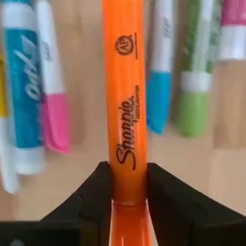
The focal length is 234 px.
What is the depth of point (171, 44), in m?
0.134
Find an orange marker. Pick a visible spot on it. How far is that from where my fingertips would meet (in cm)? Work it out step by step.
Where the fingertips would meet: at (128, 169), depth ≈ 10.9 cm
Orange marker: at (125, 123), depth ≈ 9.5 cm
Forward = object depth - fingertip depth = 9.5 - 10.9 = -1.4 cm
Right of the fingertips ≈ -0.3 cm
Down from the fingertips ≈ -2.1 cm
Distance = sqrt(forward^2 + right^2 + down^2) = sqrt((-1.4)^2 + (-0.3)^2 + (-2.1)^2) = 2.5 cm
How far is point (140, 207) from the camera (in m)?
0.097
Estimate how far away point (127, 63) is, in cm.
9.4
